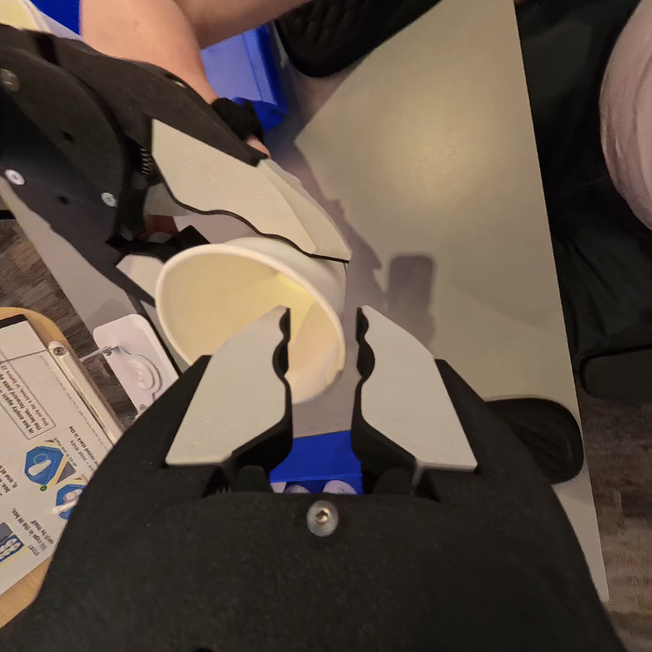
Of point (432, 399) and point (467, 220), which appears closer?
point (432, 399)

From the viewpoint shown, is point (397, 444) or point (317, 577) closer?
point (317, 577)

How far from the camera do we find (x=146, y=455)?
0.06 meters

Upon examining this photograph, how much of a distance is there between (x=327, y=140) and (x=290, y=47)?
0.275ft

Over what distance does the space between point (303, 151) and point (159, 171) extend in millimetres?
245

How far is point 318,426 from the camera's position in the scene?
45.9cm

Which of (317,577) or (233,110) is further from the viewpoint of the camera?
(233,110)

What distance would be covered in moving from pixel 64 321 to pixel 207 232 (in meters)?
2.04

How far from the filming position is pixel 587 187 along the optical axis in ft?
1.14

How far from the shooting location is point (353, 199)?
31.6 centimetres

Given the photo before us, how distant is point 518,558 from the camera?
0.149 ft

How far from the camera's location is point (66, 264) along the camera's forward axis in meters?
0.50

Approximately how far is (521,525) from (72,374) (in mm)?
486

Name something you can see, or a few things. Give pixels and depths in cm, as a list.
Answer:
- cup (240,300): 15.1 cm
- wooden board (15,600): 32.3 cm

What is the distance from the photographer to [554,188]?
0.37 meters

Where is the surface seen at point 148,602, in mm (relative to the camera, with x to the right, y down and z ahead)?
(-26, 40, 40)

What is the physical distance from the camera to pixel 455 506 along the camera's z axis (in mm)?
55

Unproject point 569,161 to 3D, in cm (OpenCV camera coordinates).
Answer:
(30.9, -20.9, 34.7)
